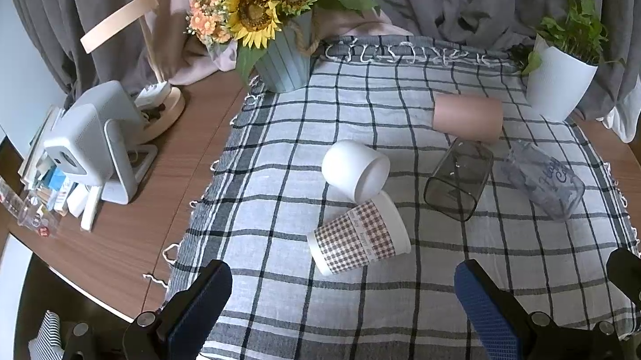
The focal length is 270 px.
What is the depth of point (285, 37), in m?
0.412
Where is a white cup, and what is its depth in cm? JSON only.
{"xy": [354, 168], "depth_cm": 30.6}
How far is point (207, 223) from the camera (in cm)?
34.6
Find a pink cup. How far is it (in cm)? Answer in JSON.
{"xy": [473, 118], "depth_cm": 36.4}
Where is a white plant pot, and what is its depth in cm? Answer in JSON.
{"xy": [559, 82], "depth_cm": 35.9}
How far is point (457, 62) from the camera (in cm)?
53.8
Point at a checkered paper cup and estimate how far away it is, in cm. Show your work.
Pixel: (372, 232)
Edge pixels: (313, 257), (401, 219)
Size in the image = √((401 − 313)² + (257 − 219)²) = 96 px
Real size ≈ 9.4 cm
Depth = focal length × real size / size in the image = 270 × 9.4 / 96 = 26.4 cm
